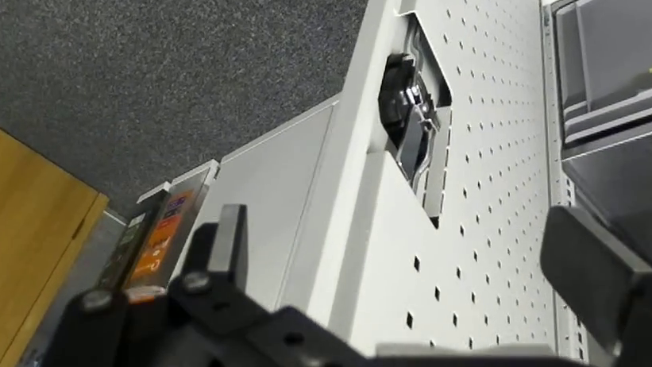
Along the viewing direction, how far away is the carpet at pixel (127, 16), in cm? 171.2
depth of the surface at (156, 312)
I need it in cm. 11.4
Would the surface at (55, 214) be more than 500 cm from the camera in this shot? No
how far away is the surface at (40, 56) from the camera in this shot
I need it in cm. 196.1
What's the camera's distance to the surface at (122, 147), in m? 2.325
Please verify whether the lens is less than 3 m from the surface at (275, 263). Yes
